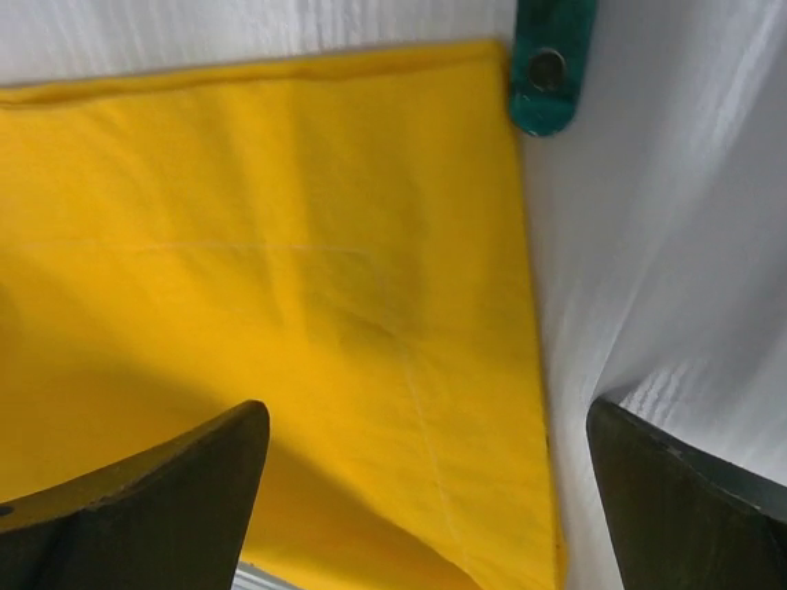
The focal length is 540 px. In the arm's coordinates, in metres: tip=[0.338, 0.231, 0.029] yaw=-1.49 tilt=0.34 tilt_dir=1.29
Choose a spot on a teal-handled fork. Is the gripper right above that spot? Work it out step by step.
Teal-handled fork: pixel (551, 69)
Going straight down, the gripper lands at: (439, 378)
Offset right in the picture ~ 0.019 m
Offset up in the picture ~ 0.088 m
Picture right, in the arm's axes = (cos(yaw), sin(yaw)) = (cos(-1.49), sin(-1.49)) = (0.081, -0.997)
Picture up, in the arm's axes = (-sin(yaw), cos(yaw)) = (0.997, 0.081)
Move = offset right * picture right + offset up * picture up = 0.019 * (0.081, -0.997) + 0.088 * (0.997, 0.081) = (0.089, -0.012) m
Goal = tip + move = (0.338, 0.231) + (0.089, -0.012) = (0.427, 0.219) m
Distance to move = sqrt(0.089**2 + (-0.012)**2) = 0.090 m
Lined up (within 0.02 m)? 0.090 >= 0.02, so no
